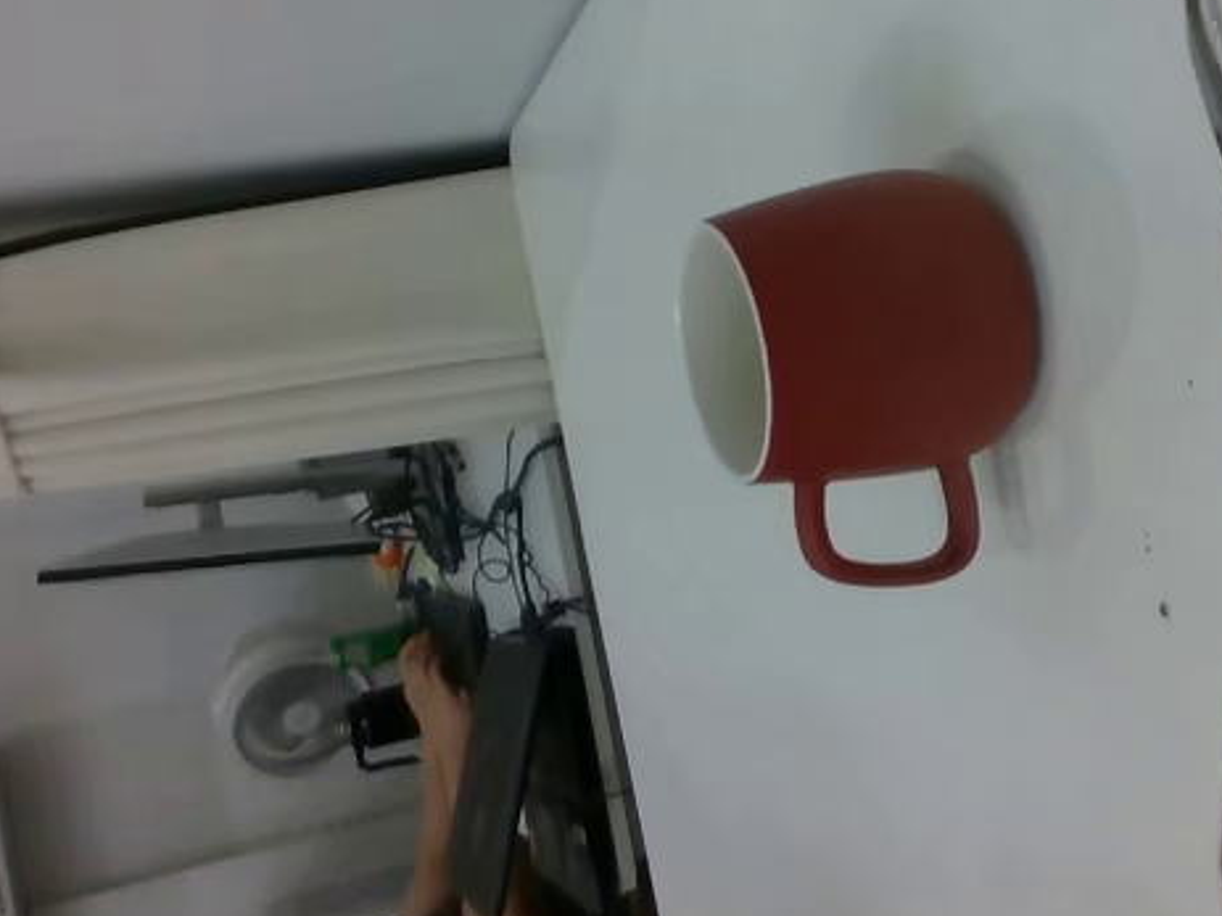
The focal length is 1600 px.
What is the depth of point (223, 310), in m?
1.010
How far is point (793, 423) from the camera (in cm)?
43.9
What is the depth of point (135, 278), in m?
0.998
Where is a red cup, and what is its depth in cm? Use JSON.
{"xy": [861, 328], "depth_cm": 44.0}
